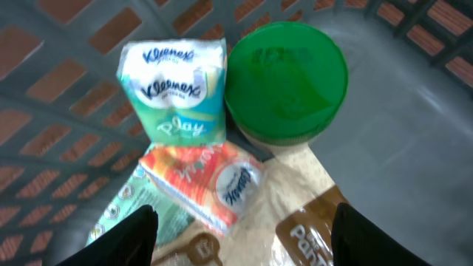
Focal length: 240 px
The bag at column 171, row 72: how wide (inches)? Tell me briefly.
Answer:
The bag at column 171, row 72: about 1.9 inches.
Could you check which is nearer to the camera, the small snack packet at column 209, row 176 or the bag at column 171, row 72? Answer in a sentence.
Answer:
The nearer one is the bag.
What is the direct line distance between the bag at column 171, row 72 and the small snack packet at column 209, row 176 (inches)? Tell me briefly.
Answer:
Somewhere around 2.8 inches.
